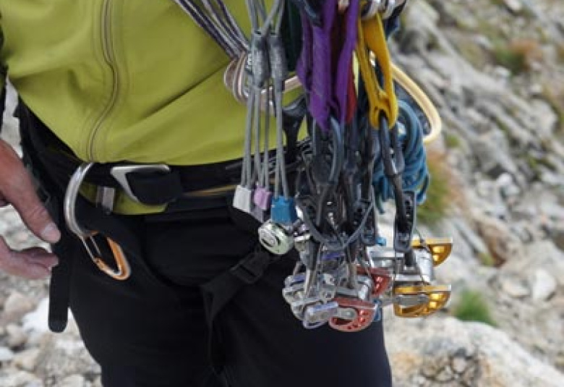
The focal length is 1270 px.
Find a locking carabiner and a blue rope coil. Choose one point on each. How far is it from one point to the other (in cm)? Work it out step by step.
Locking carabiner: pixel (90, 234), depth ≈ 131.1 cm
Blue rope coil: pixel (411, 160), depth ≈ 124.6 cm
Difference across the image ≈ 33.2 cm
Depth difference = 131.1 - 124.6 = 6.5 cm
Total distance = sqrt(difference across the image^2 + depth difference^2) = sqrt(33.2^2 + 6.5^2) = 33.8 cm
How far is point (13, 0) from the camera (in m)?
1.20
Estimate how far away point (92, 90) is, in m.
1.21
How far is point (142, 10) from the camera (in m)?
1.14
